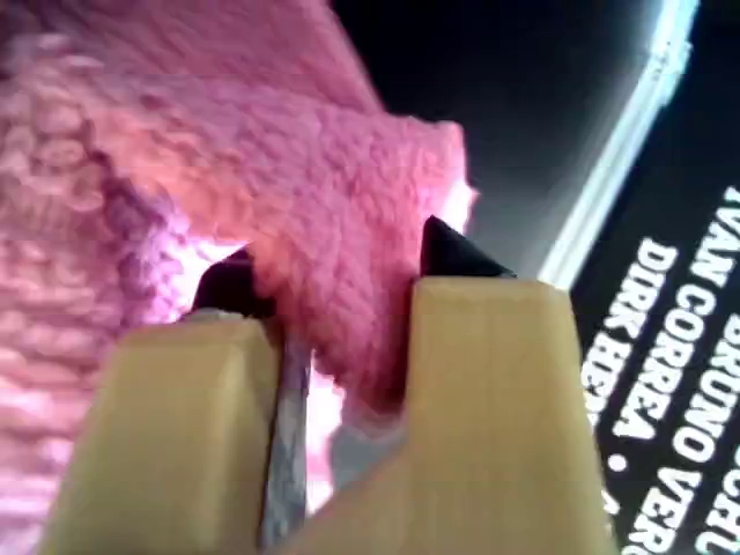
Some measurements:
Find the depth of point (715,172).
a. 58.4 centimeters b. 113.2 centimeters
a. 58.4 centimeters
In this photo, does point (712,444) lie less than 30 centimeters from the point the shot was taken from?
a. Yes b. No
b. No
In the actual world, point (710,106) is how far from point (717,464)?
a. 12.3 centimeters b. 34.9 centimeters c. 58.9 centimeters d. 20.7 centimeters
b. 34.9 centimeters
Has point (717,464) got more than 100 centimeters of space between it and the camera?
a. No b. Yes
a. No
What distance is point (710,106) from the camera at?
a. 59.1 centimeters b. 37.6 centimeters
a. 59.1 centimeters
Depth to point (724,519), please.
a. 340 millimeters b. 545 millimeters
b. 545 millimeters
